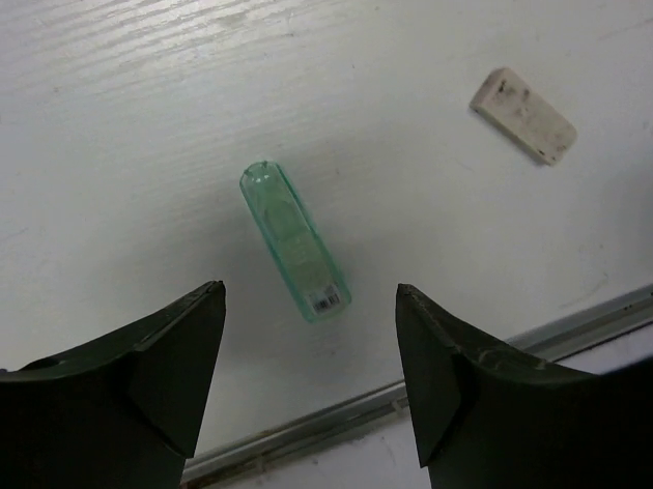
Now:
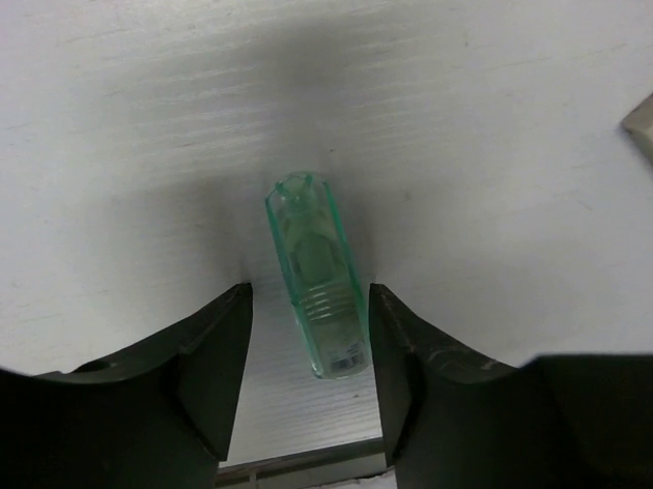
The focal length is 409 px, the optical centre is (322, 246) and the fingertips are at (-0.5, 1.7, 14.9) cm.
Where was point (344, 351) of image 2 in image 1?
[321, 293]
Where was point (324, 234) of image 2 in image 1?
[286, 200]
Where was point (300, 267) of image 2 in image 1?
[272, 227]
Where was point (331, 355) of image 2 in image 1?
[311, 297]
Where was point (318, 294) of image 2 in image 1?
[291, 246]
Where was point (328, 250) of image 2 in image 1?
[291, 211]
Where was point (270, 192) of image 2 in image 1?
[241, 176]
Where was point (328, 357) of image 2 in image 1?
[309, 299]
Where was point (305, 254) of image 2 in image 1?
[274, 217]
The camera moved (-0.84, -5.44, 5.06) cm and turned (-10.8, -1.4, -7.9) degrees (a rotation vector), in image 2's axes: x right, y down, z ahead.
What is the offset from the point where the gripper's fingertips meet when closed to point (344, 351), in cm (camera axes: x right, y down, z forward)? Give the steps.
Match in image 1: (321, 293)
Lens distortion: small
Corrected for the turn = (321, 293) rotated by (10.8, 1.4, 7.9) degrees = (330, 216)
Shift in y = 216 - 351 = -135 px
Pixels from centre = 216 - 246 = -30 px
Depth = (focal length · move down - pixels from centre · move ahead) / shift = (409 · (-5.44) - (-30) · 5.06) / (-135) = (-2224.96 - (-151.8)) / (-135) = -2073.16 / (-135) = 15.4 cm
Right of the camera = (x - centre x) · depth / focal length = (344 - 322) · 15.4 / 409 = 0.8 cm
Down from the camera = (y - centre y) · depth / focal length = (351 - 246) · 15.4 / 409 = 4.0 cm
Offset = (right, down, depth) - fingertips = (0.8, 4.0, 15.4) - (-0.5, 1.7, 14.9) = (1.3, 2.3, 0.5) cm
Between the fingers? maybe
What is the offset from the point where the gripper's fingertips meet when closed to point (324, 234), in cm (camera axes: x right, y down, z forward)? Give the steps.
Match in image 1: (286, 200)
Lens distortion: small
Corrected for the turn = (286, 200) rotated by (10.8, 1.4, 7.9) degrees = (307, 116)
Shift in y = 116 - 234 = -118 px
Pixels from centre = 116 - 246 = -130 px
Depth = (focal length · move down - pixels from centre · move ahead) / shift = (409 · (-5.44) - (-130) · 5.06) / (-118) = (-2224.96 - (-657.8)) / (-118) = -1567.16 / (-118) = 13.3 cm
Right of the camera = (x - centre x) · depth / focal length = (324 - 322) · 13.3 / 409 = 0.1 cm
Down from the camera = (y - centre y) · depth / focal length = (234 - 246) · 13.3 / 409 = -0.4 cm
Offset = (right, down, depth) - fingertips = (0.1, -0.4, 13.3) - (-0.5, 1.7, 14.9) = (0.6, -2.1, -1.6) cm
Between the fingers? no
